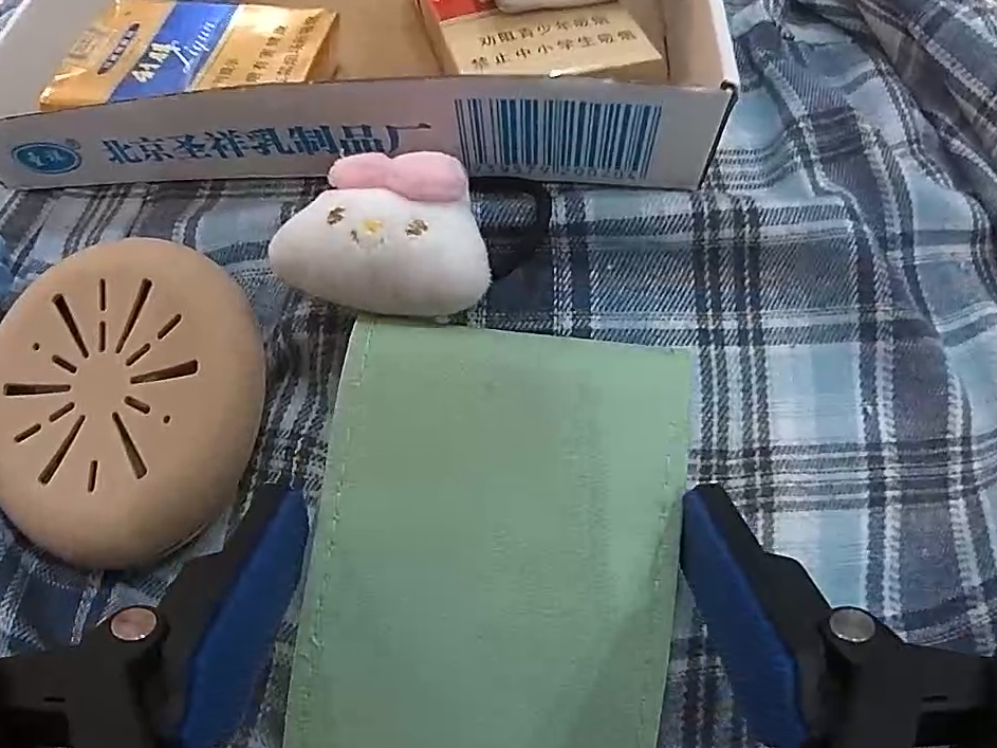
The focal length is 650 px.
2.4 cm: is the plush at pixel (x=389, y=241) wider than that?
Yep.

Quick one: depth of the plush at pixel (x=389, y=241)?
~13 cm.

Let me check the distance from the plush at pixel (x=389, y=241) to the green cloth at pixel (x=490, y=580).
~7 cm.

Depth check: which is nearer the camera, the plaid shirt or the green cloth?
The green cloth.

